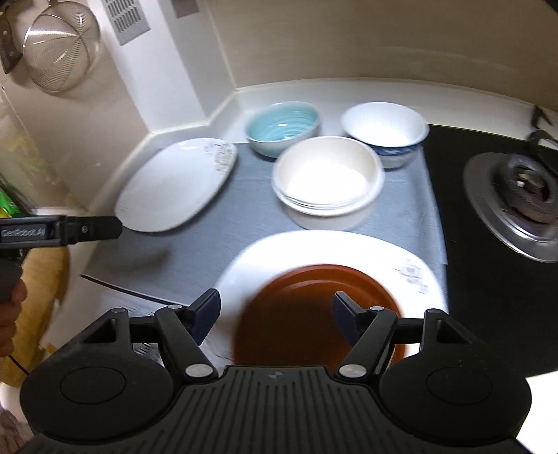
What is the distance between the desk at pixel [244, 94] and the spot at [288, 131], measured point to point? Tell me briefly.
Best guess: 197 millimetres.
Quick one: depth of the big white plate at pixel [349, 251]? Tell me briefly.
Depth: 239 millimetres.
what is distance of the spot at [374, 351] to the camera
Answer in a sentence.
It's about 65 millimetres away.
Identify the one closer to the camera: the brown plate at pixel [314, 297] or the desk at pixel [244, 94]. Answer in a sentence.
The closer one is the brown plate.
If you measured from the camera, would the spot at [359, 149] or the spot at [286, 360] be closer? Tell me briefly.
The spot at [286, 360].
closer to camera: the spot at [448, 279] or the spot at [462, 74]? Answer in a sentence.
The spot at [448, 279] is in front.
